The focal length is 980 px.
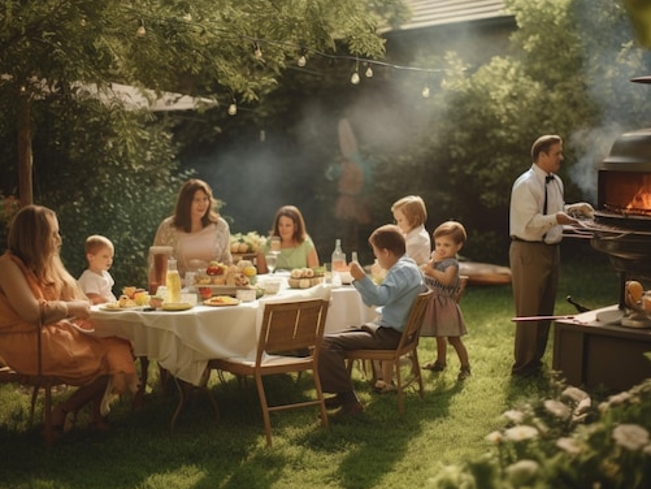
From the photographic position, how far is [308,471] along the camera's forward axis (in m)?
5.99

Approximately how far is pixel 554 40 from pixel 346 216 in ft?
15.2

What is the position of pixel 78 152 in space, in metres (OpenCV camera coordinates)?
(-3.04, -1.13, 12.12)

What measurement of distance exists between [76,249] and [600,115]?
24.2 ft

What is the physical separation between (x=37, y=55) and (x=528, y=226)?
166 inches

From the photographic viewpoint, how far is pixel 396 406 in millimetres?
7447

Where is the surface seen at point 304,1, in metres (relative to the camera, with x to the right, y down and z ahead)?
(-0.15, -1.80, 7.31)

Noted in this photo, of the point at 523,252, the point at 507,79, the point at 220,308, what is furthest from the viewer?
the point at 507,79

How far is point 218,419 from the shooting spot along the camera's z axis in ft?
22.9

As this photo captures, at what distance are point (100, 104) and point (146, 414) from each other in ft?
8.42

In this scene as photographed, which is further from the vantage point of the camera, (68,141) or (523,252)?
(68,141)

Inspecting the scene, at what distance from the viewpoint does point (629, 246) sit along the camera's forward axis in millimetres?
5974

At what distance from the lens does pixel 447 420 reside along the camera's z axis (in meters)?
7.07

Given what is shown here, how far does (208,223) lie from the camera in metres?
8.38

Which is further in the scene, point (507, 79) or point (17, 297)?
point (507, 79)

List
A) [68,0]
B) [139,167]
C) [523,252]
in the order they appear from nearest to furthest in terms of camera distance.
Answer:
[68,0] → [523,252] → [139,167]

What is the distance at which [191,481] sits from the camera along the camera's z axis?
579 cm

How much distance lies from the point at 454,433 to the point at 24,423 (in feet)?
10.0

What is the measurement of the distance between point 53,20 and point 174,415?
9.17ft

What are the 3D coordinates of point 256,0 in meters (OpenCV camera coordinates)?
(-0.51, -1.82, 7.34)

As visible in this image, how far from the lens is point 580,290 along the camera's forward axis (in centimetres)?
1327

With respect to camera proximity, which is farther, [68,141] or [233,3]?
[68,141]

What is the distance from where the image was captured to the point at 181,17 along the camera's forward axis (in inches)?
268
